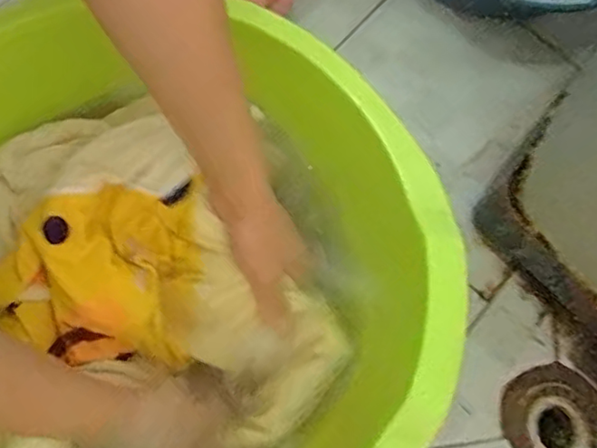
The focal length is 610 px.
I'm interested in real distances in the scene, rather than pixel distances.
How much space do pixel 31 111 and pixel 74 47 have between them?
76 mm

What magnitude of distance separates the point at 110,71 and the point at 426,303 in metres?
0.38

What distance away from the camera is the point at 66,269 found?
443 mm

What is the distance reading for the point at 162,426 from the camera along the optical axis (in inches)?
16.94

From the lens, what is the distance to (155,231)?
48.0cm

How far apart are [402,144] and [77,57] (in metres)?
0.33

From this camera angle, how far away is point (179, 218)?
477 millimetres

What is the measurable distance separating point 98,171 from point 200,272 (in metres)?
0.11

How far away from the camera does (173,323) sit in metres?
0.48

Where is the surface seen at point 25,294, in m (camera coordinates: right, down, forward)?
(-0.212, 0.055, 0.455)

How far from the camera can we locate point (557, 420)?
61.6 cm

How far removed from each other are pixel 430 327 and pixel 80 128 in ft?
1.07

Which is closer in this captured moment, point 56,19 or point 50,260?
point 50,260

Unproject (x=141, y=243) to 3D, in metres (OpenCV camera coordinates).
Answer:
(-0.127, 0.015, 0.479)

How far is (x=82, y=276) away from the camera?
446 millimetres

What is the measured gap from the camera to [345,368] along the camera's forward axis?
490 millimetres

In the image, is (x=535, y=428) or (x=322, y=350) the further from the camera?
(x=535, y=428)

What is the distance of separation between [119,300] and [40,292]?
0.06 m

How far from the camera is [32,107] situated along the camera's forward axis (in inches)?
21.77

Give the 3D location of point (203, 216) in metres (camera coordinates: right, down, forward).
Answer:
(-0.075, -0.006, 0.469)

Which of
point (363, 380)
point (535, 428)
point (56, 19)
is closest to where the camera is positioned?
point (363, 380)

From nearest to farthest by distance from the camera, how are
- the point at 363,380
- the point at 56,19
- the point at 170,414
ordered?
the point at 170,414 → the point at 363,380 → the point at 56,19

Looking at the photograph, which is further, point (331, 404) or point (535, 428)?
point (535, 428)
